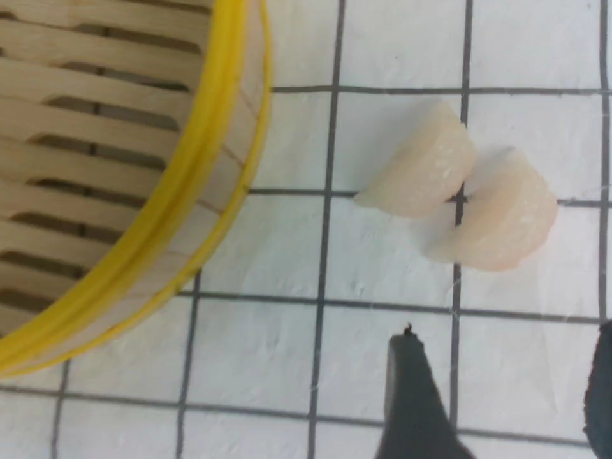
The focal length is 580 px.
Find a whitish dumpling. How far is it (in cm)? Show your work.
Location: (421, 179)
Opposite edges: (390, 213), (464, 127)
Size in the image = √((464 - 390)² + (213 - 127)²) = 113 px
Actual size ≈ 4.4 cm
Distance from the camera = focal length × actual size / size in the image = 580 × 4.4 / 113 = 22.6 cm
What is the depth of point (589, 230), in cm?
21.1
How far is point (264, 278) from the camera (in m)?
0.226
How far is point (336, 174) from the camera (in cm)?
22.8
